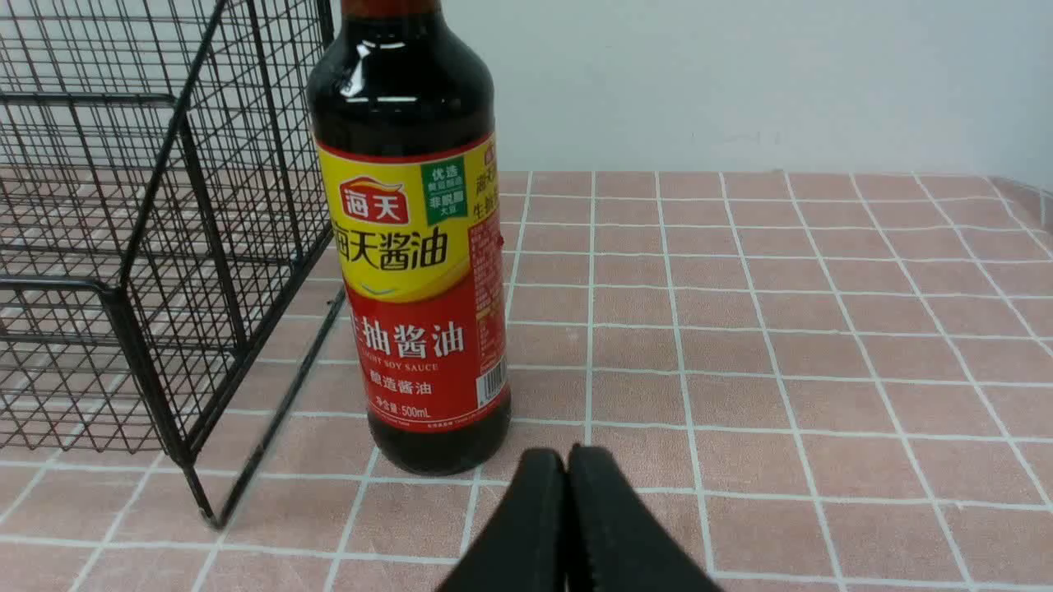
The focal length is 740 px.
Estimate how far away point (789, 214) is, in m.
0.546
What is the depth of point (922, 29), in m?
0.531
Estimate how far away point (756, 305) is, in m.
0.452
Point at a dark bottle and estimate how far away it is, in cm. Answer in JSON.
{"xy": [400, 87], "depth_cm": 23.6}
